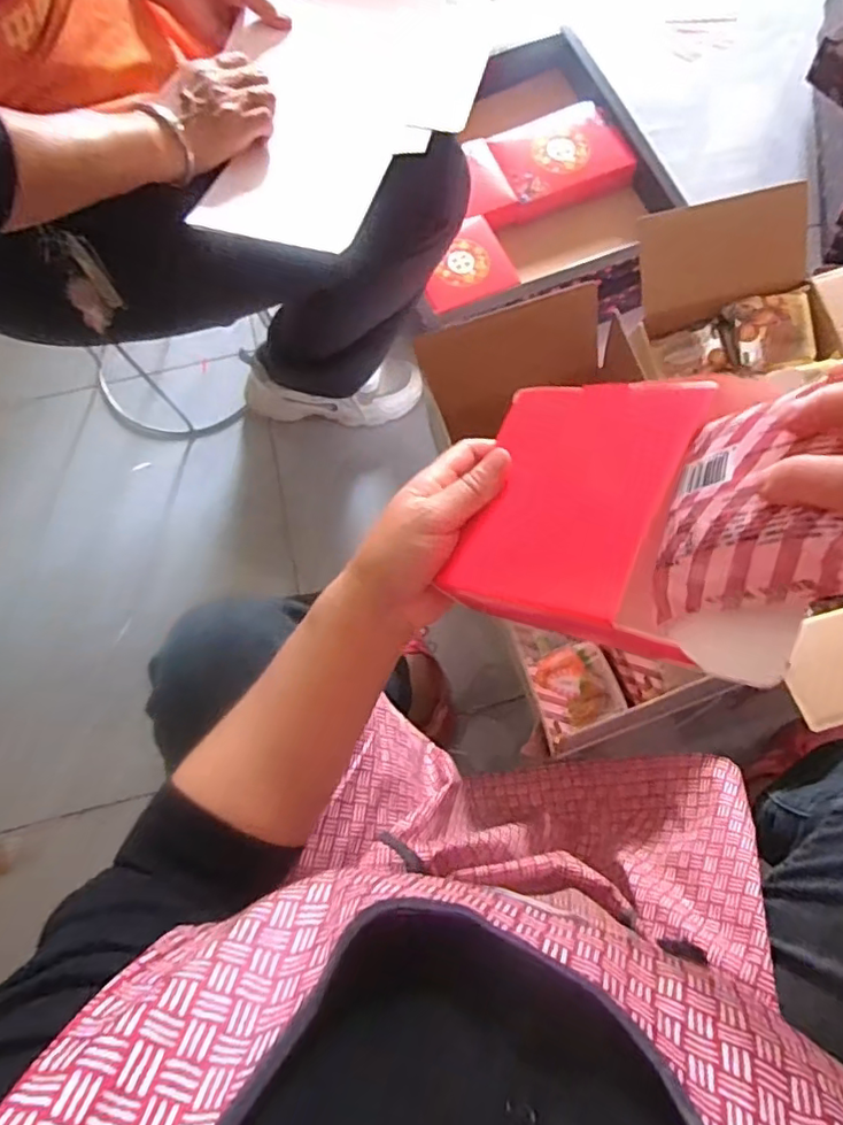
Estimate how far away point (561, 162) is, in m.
0.99
